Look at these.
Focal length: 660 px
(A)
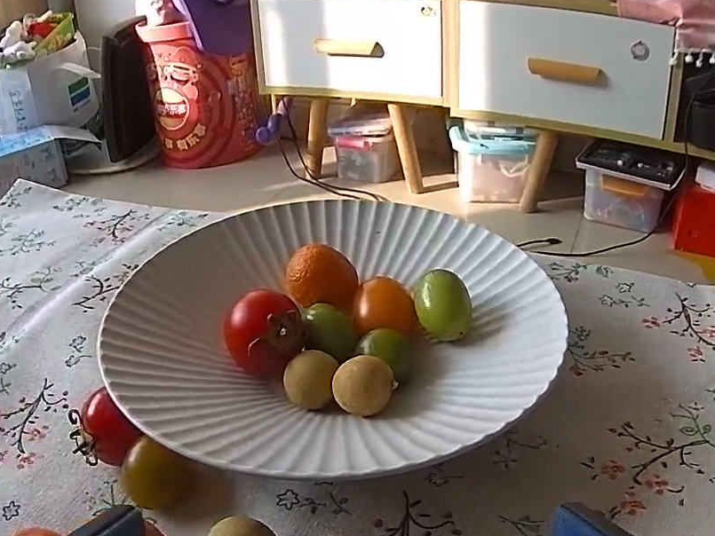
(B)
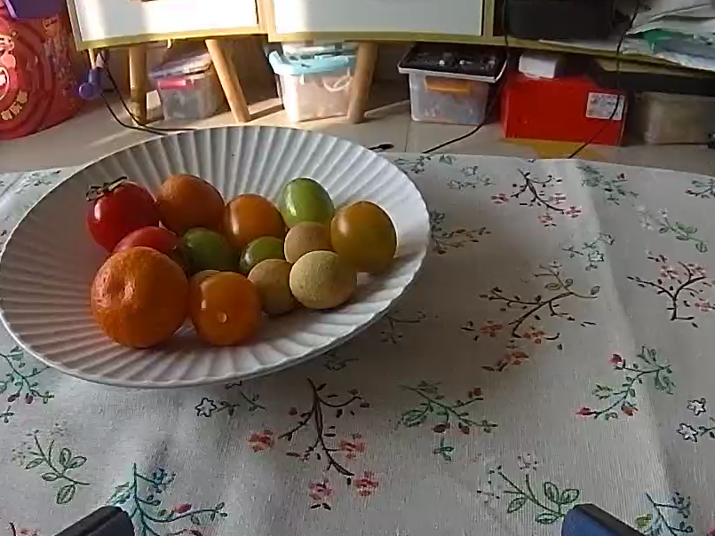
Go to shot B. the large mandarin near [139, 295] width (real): 4 centimeters
